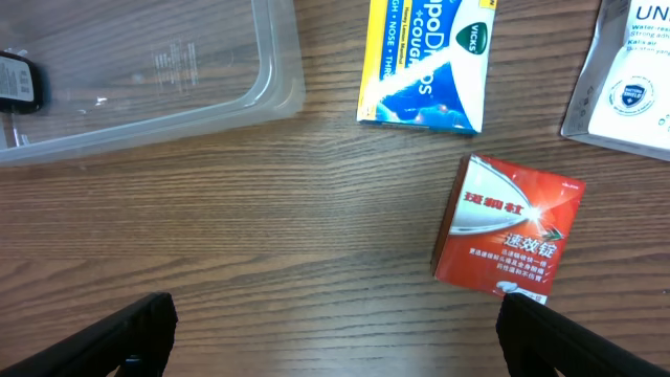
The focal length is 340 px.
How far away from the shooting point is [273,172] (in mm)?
278

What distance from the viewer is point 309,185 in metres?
0.27

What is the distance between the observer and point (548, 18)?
0.751 ft

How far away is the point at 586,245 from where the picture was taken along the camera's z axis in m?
0.23

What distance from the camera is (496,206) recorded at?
0.21m

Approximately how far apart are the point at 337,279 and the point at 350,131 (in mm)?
118

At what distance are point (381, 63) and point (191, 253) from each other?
0.738 ft

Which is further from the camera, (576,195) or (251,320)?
(251,320)

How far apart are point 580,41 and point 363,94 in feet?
0.49

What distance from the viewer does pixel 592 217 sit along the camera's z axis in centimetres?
23.2

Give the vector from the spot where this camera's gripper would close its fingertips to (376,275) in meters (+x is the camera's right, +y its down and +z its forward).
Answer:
(0.035, 0.035, 0.172)

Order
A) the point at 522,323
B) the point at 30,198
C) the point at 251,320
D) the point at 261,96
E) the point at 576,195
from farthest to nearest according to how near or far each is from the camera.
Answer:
the point at 30,198
the point at 251,320
the point at 576,195
the point at 261,96
the point at 522,323

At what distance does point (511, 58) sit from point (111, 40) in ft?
1.09

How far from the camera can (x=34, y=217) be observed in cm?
33.4

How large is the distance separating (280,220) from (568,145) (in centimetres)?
21.9

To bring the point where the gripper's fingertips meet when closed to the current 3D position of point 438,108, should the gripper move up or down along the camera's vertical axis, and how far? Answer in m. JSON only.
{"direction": "up", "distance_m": 0.085}

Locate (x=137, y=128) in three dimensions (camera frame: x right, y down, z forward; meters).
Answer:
(-0.103, -0.031, 0.180)

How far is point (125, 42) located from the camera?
0.979 ft

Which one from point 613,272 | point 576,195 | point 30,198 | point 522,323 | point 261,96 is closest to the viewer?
point 522,323

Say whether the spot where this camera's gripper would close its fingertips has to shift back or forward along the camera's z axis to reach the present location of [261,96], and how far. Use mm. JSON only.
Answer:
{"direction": "forward", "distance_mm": 77}

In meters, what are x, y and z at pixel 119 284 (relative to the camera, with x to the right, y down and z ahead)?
(-0.201, 0.092, 0.319)

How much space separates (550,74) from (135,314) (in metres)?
0.27

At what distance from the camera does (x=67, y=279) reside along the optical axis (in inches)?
13.04

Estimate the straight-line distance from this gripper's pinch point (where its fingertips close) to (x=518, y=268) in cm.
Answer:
17.1

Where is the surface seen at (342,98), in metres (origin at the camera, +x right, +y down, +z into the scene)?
(0.008, -0.068, 0.262)

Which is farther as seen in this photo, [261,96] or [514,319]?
[261,96]

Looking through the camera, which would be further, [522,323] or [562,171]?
[562,171]
